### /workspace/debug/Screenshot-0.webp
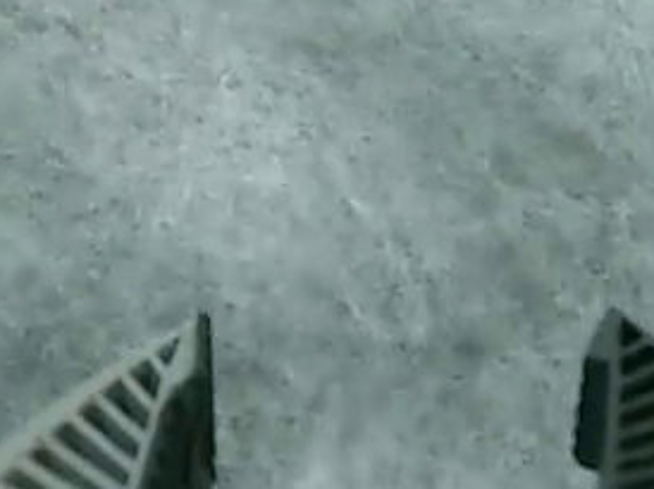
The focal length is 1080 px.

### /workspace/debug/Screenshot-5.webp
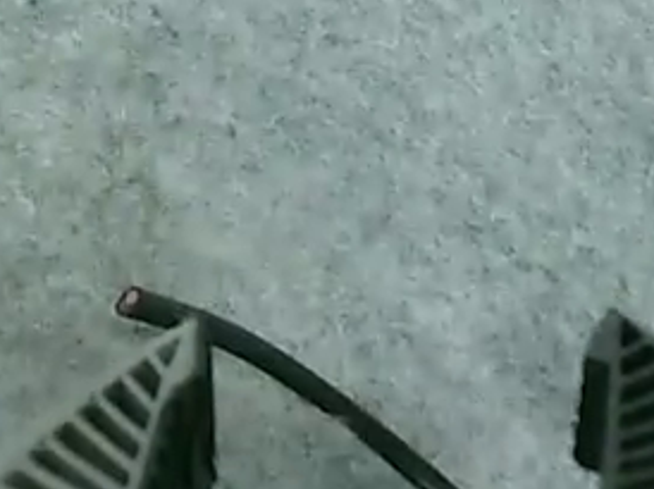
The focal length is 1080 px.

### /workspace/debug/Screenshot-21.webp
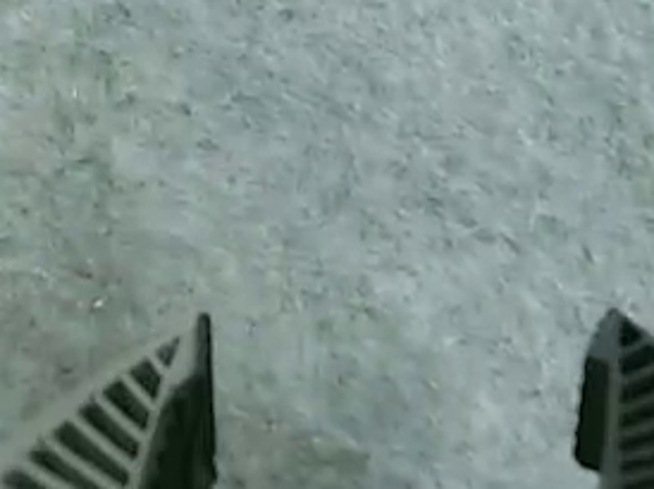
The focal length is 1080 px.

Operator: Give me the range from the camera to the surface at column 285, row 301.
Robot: Somewhere near 190 millimeters.
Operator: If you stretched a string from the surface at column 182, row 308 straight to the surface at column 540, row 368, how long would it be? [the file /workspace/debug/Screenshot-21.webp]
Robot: About 74 millimeters.
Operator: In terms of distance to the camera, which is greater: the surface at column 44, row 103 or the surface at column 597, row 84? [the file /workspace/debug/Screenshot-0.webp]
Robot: It's the surface at column 597, row 84.
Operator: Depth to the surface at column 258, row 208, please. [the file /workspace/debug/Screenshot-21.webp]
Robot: The camera is 194 millimeters from the surface at column 258, row 208.
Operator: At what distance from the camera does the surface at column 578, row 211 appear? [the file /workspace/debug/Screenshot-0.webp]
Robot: That's 228 millimeters.
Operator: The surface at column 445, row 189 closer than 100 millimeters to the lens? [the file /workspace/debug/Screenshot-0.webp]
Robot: No.
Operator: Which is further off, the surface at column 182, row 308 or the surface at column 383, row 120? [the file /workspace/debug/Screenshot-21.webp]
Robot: The more distant is the surface at column 383, row 120.
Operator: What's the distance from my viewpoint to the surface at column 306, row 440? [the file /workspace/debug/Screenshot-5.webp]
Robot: The camera is 180 millimeters from the surface at column 306, row 440.
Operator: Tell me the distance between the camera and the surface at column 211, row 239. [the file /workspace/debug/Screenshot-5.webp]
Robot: Approximately 184 millimeters.
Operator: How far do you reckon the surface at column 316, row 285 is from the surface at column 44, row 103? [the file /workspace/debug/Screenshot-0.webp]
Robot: Best guess: 57 millimeters.
